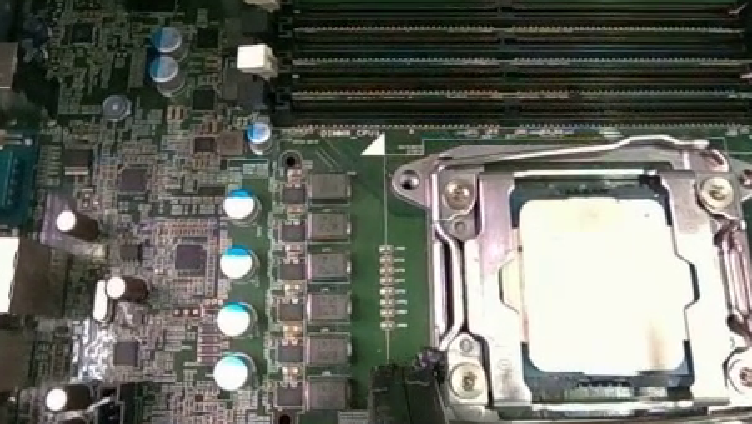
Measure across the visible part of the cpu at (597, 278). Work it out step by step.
Real size ≈ 4.4 cm
Opposite edges: (596, 197), (600, 374)
Apparent size = sqrt((600 - 596)^2 + (374 - 197)^2) = 177 px
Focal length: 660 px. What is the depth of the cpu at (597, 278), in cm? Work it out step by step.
Depth = focal length * real size / apparent size = 660 * 4.4 / 177 = 16.4 cm
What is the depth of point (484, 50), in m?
0.19
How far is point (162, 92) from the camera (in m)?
0.19
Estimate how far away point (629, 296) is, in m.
0.17
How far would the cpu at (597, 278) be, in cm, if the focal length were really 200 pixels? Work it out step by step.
Depth = focal length * real size / apparent size = 200 * 4.4 / 177 = 5.0 cm
